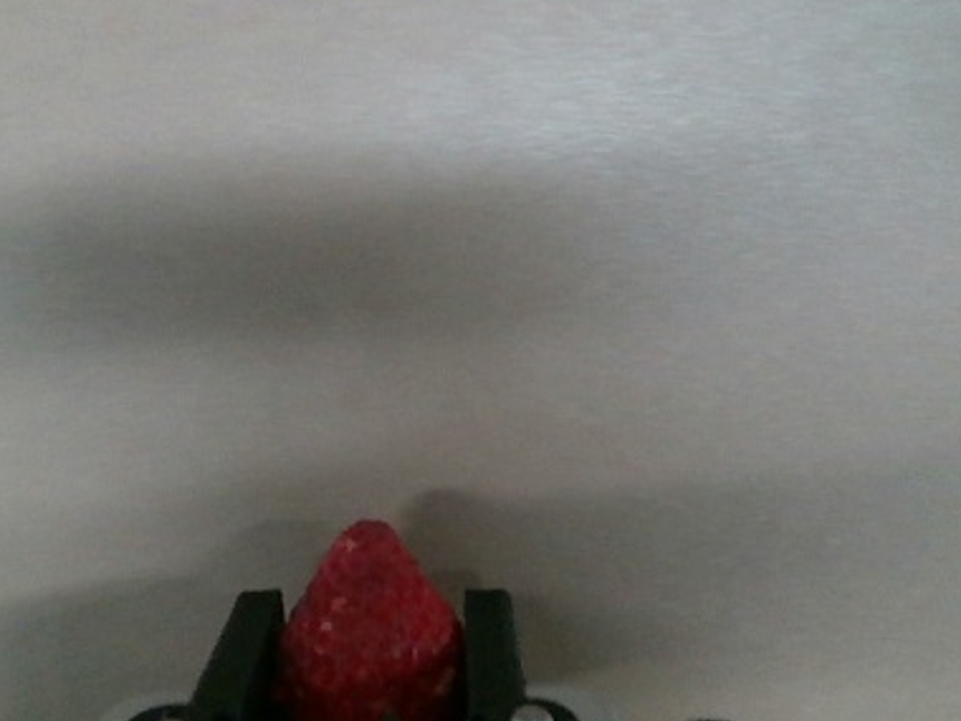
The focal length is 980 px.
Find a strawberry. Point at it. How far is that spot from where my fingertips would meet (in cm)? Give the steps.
Where the fingertips would meet: at (374, 646), depth ≈ 16.4 cm
Strawberry: at (367, 689), depth ≈ 13.5 cm
Forward = object depth - fingertip depth = 13.5 - 16.4 = -2.9 cm
Right of the fingertips ≈ 0.1 cm
Down from the fingertips ≈ -0.5 cm
Distance = sqrt(forward^2 + right^2 + down^2) = sqrt((-2.9)^2 + 0.1^2 + (-0.5)^2) = 2.9 cm
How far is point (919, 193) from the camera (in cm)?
15.4
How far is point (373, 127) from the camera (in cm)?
15.5
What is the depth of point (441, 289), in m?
0.157
